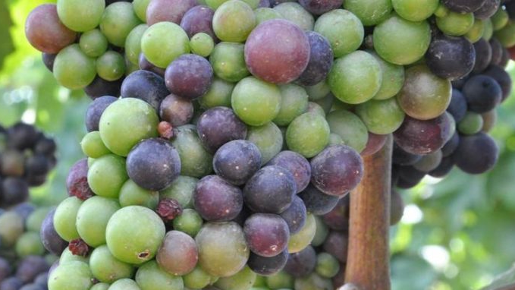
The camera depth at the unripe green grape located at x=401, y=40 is 0.301 m.
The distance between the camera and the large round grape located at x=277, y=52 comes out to 0.283 m.
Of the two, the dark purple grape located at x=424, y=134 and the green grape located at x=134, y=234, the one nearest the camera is the green grape.
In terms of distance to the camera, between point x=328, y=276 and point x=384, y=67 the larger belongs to point x=328, y=276.
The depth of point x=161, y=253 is 0.276 m.
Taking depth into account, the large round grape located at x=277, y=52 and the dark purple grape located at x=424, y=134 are 0.055 m apart.
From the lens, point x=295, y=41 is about 0.286 m away.
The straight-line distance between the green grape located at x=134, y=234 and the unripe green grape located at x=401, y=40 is 0.080 m.
